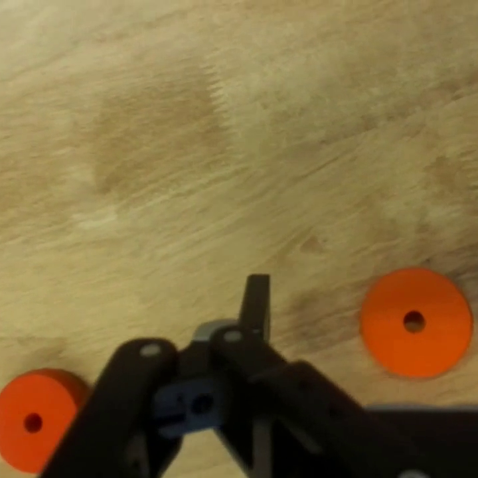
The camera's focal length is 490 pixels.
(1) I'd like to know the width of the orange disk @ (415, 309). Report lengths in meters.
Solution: Looks like 0.04 meters.
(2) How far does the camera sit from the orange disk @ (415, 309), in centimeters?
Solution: Its depth is about 16 centimeters.
